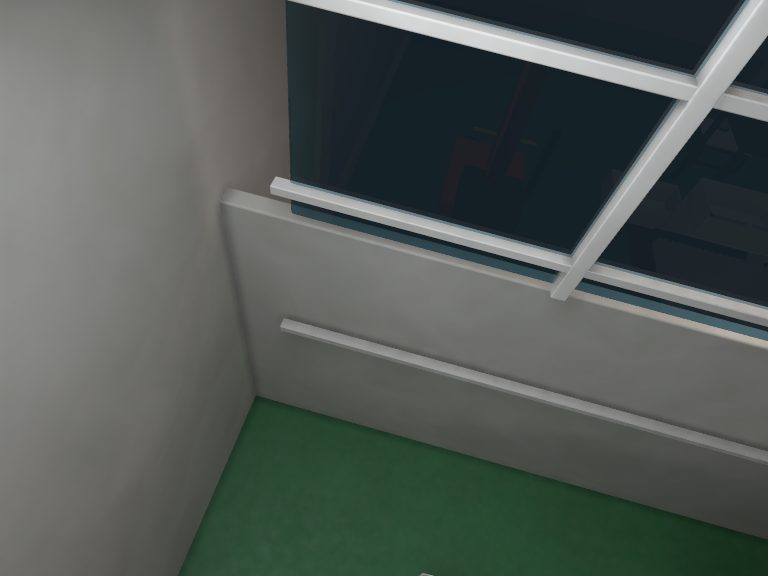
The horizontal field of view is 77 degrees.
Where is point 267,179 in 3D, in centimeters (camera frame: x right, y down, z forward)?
(-49.7, -46.3, 205.6)

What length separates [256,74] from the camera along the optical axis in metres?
1.65

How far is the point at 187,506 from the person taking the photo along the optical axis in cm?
217.6

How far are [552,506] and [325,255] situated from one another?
2.07m

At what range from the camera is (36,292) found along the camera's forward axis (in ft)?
3.02

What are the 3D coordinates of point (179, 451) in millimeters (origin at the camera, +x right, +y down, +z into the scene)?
(-803, 642, 1892)

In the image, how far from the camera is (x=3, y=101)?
745 millimetres

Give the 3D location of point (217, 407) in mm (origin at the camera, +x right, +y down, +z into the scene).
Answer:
(-768, 551, 2220)

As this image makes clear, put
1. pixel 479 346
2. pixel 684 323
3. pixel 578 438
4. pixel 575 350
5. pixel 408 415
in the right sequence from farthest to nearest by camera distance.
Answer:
1. pixel 408 415
2. pixel 578 438
3. pixel 479 346
4. pixel 575 350
5. pixel 684 323

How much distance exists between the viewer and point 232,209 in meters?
1.65

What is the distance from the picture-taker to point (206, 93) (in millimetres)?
1352

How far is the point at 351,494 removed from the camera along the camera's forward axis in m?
2.64

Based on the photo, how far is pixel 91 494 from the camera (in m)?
1.32

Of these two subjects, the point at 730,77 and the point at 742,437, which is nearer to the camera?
the point at 730,77

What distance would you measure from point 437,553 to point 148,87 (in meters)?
2.48

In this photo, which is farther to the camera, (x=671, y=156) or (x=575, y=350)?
(x=575, y=350)

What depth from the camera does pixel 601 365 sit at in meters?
1.85

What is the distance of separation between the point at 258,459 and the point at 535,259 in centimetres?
200.0

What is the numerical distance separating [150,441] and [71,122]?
1102mm

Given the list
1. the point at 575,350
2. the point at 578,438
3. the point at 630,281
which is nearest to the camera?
the point at 630,281

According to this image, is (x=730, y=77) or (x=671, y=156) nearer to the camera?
(x=730, y=77)

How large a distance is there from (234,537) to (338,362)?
1063 mm

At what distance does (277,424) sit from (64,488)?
1667 millimetres
